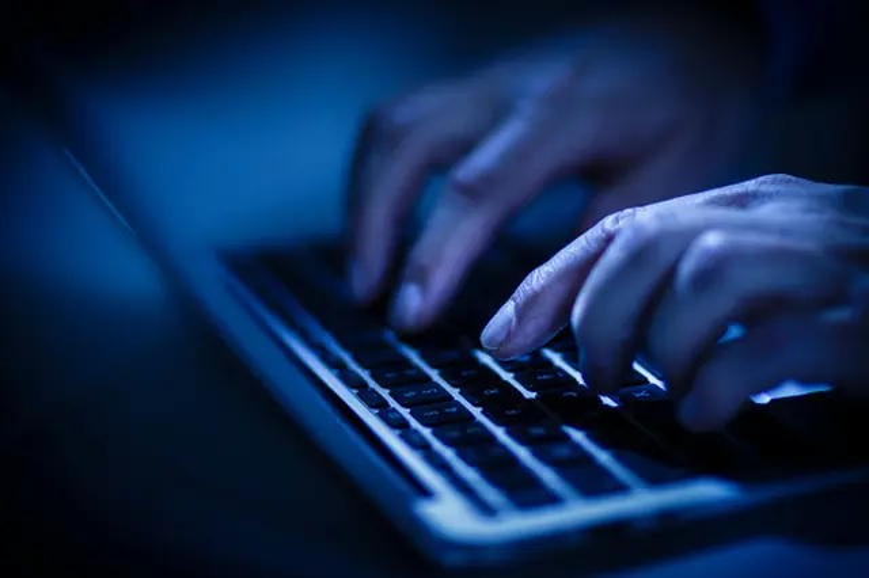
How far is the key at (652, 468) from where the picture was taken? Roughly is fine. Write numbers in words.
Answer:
thirty-nine centimetres
